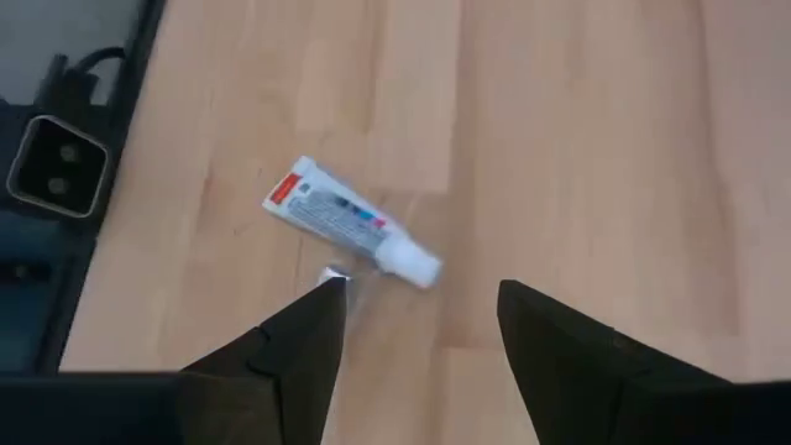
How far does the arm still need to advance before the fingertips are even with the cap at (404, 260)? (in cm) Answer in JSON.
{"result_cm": 7.1}
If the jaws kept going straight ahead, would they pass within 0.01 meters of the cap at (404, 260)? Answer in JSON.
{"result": false}
